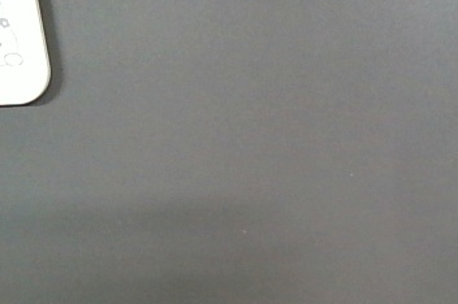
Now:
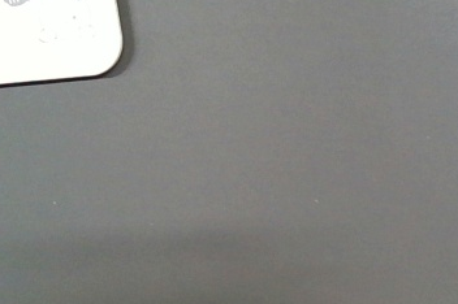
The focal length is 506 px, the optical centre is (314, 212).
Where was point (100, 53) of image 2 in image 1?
[27, 82]
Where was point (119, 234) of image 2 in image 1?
[47, 259]
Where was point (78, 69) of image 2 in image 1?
[3, 97]
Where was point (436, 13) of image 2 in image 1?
[359, 58]
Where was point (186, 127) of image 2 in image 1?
[115, 158]
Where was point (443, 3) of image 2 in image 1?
[365, 49]
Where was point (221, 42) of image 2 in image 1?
[150, 76]
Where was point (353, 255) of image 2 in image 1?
[279, 283]
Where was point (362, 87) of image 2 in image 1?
[288, 125]
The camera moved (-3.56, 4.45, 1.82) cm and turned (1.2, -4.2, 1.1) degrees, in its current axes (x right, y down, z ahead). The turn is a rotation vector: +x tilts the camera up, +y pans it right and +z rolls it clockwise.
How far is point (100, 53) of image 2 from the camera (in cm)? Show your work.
Match in image 1: (27, 82)
Lens distortion: small
Corrected for the turn = (27, 82) rotated by (-1.2, 4.2, -1.1) degrees = (73, 103)
Parallax in y = 103 − 53 = 50 px
Pixels from centre = 103 − 212 = -109 px
Depth = (focal length × move down − pixels from centre × move ahead) ÷ parallax = (506 × 4.45 − (-109) × 1.82) ÷ 50 = (2251.7 − (-198.38)) ÷ 50 = 2450.08 ÷ 50 = 49.0 cm
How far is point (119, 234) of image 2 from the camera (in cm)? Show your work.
Match in image 1: (47, 259)
Lens distortion: small
Corrected for the turn = (47, 259) rotated by (-1.2, 4.2, -1.1) degrees = (93, 273)
Parallax in y = 273 − 234 = 39 px
Pixels from centre = 273 − 212 = 61 px
Depth = (focal length × move down − pixels from centre × move ahead) ÷ parallax = (506 × 4.45 − 61 × 1.82) ÷ 39 = (2251.7 − 111.02) ÷ 39 = 2140.68 ÷ 39 = 54.9 cm
